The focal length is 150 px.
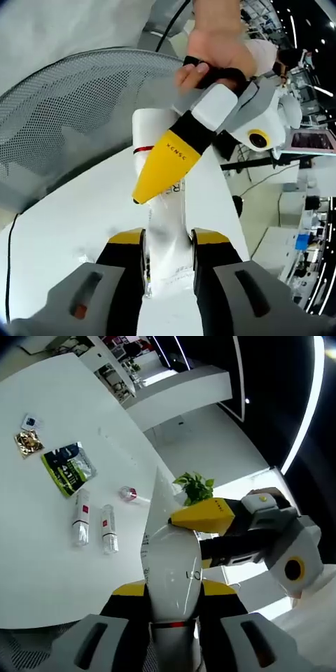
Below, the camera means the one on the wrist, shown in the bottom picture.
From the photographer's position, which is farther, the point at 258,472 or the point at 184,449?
the point at 184,449

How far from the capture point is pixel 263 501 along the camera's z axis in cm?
10.7

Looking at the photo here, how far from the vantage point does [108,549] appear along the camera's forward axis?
1.004ft

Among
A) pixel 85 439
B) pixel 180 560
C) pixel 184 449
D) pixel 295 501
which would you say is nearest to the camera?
pixel 180 560

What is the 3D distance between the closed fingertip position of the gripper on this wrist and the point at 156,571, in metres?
0.04

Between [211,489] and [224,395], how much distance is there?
2.53 metres

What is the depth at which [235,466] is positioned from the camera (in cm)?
266.9

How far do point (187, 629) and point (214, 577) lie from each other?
241.0 centimetres

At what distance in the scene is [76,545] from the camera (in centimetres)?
23.9

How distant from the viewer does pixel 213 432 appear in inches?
120.61

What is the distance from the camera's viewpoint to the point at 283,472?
6.439 feet

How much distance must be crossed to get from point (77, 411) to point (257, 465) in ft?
9.96

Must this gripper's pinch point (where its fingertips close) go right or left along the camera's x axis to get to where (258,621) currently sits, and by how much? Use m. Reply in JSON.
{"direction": "right", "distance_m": 0.041}

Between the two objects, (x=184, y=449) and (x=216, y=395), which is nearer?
(x=216, y=395)

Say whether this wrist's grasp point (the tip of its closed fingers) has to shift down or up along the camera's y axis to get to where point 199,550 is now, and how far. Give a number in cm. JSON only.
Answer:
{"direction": "up", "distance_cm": 2.4}

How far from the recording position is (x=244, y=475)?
100.57 inches

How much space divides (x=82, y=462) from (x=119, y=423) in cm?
51.1

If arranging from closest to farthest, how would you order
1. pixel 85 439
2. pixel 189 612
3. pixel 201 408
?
1. pixel 189 612
2. pixel 85 439
3. pixel 201 408

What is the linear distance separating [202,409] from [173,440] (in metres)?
1.34

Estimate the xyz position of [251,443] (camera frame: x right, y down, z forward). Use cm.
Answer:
(182.1, -137.9, 268.2)

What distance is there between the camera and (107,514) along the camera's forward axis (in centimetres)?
34.4

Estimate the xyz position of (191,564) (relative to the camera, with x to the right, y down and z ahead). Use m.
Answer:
(0.016, 0.040, 0.092)

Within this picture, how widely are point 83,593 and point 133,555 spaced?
0.22 metres

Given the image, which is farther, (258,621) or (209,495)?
(209,495)

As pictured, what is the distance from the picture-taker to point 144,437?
1170mm

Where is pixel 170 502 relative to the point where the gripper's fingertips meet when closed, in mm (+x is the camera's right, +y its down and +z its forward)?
(2, -59, 3)

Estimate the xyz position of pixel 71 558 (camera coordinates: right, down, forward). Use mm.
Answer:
(-177, 95, 215)
